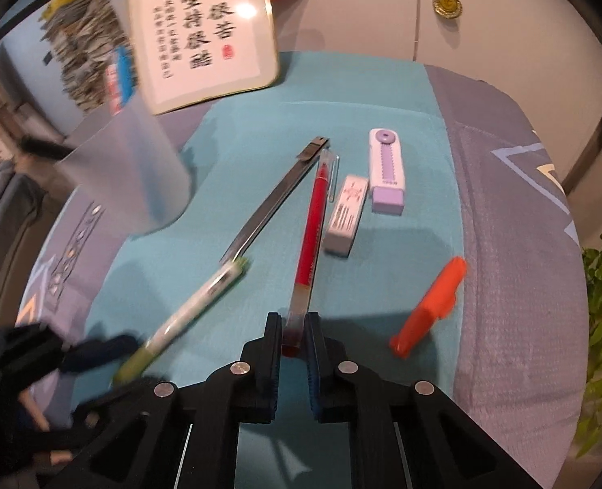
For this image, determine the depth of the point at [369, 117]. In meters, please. 0.205 meters
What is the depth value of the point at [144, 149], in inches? 4.9 inches
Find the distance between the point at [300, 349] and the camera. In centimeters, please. 12.0 centimeters
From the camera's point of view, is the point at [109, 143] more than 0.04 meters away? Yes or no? yes
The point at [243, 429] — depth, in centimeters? 10.1 centimeters
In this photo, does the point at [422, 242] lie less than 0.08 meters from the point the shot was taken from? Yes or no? no
